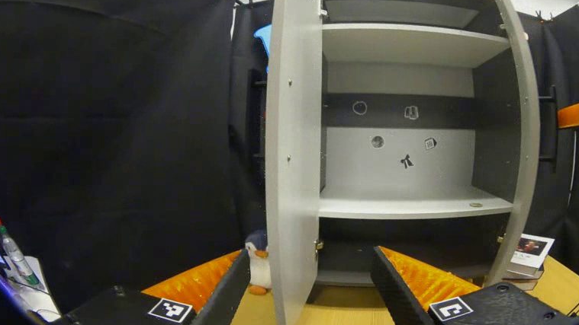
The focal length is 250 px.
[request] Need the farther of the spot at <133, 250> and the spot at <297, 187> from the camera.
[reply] I'd go with the spot at <133, 250>.
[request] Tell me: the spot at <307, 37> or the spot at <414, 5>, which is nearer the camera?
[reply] The spot at <307, 37> is in front.
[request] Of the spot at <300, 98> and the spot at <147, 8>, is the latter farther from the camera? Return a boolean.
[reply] true
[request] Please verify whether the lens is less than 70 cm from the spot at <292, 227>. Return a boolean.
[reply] true
